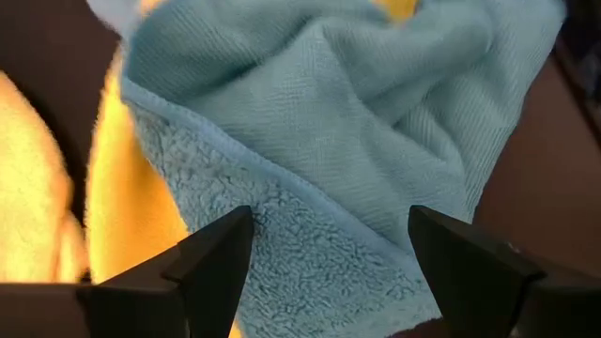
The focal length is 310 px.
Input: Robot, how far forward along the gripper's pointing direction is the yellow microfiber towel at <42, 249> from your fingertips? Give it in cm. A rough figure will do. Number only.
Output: 2
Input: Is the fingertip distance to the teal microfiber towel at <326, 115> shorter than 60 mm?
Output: Yes
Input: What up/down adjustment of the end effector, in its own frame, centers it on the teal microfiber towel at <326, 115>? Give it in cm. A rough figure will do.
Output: 4 up
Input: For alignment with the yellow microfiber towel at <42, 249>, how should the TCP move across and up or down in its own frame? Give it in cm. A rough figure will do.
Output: 13 left, then 3 down
